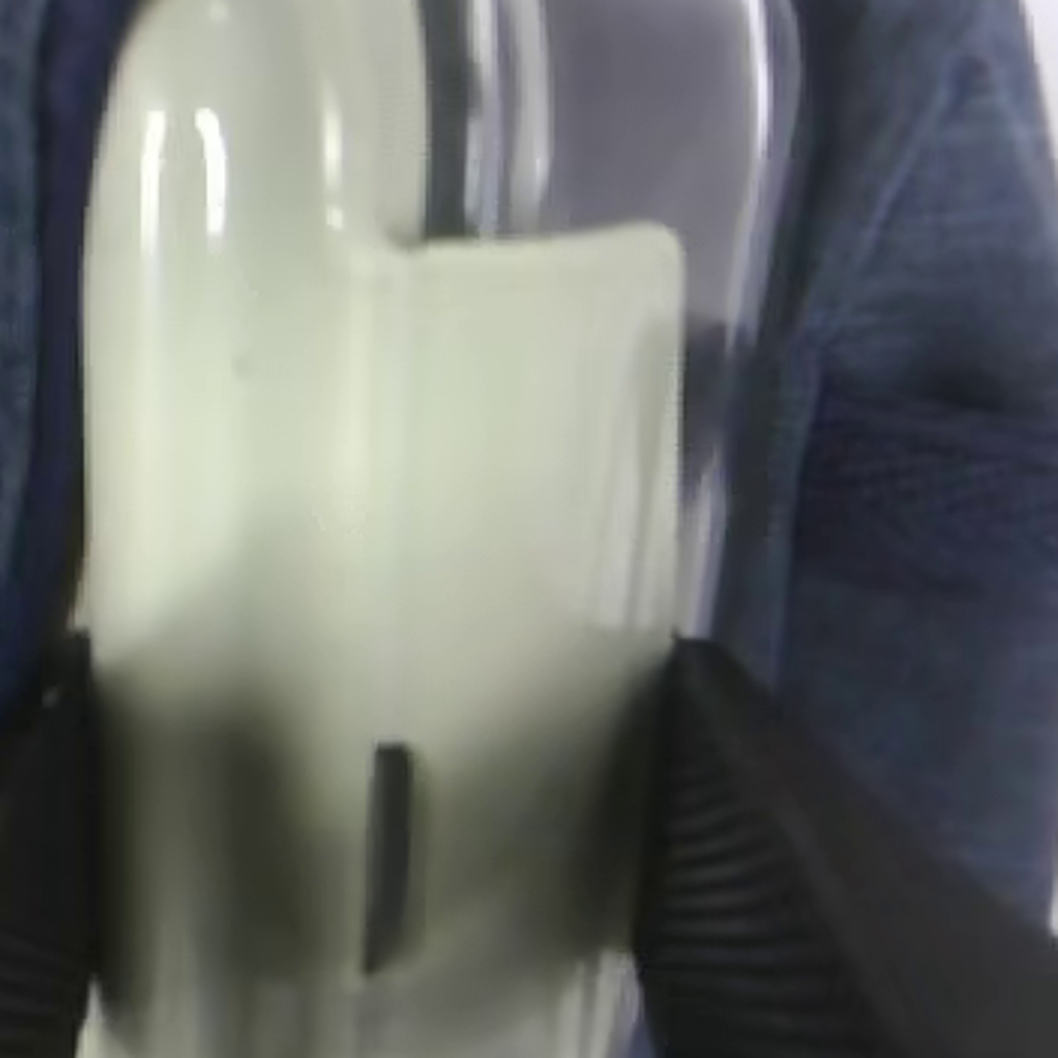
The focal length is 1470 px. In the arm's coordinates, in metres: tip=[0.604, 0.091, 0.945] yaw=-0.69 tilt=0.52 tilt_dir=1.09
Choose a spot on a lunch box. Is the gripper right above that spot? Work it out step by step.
Lunch box: at (382, 555)
Where the gripper would land: (370, 748)
Offset right in the image: about 0.004 m
Offset up in the image: about 0.016 m
Image right, in the arm's axes = (cos(yaw), sin(yaw)) = (cos(-0.69), sin(-0.69)) = (0.771, -0.637)
Image up, in the arm's axes = (-sin(yaw), cos(yaw)) = (0.637, 0.771)
Move = offset right * image right + offset up * image up = 0.004 * (0.771, -0.637) + 0.016 * (0.637, 0.771) = (0.013, 0.010) m
Target = tip + move = (0.604, 0.091) + (0.013, 0.010) = (0.617, 0.101) m
Length of the move = sqrt(0.013^2 + 0.010^2) = 0.016 m
Lined up (within 0.02 m)? 0.016 < 0.02, so yes
